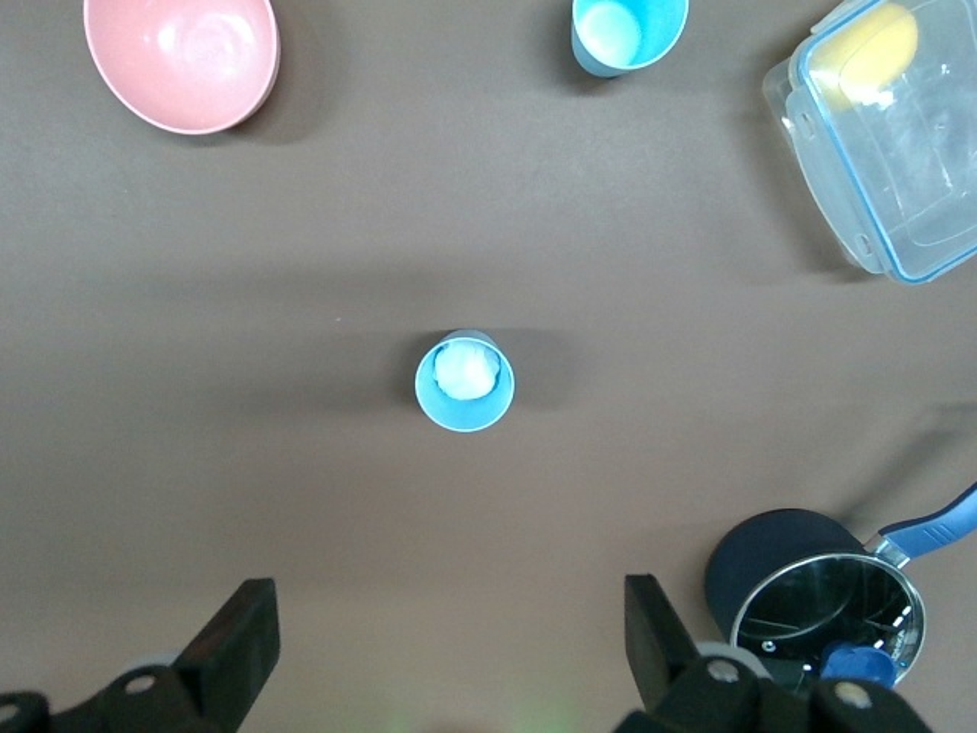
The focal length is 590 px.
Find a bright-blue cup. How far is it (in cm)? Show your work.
Pixel: (622, 37)
Opposite edges: (571, 38), (677, 38)
Span in pixels = 677 − 571 = 106 px
Real span ≈ 7.4 cm
Distance from the camera = focal length × real span / span in pixels = 590 × 7.4 / 106 = 41.2 cm
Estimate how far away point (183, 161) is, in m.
0.483
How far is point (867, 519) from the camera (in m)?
0.578
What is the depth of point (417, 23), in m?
0.457
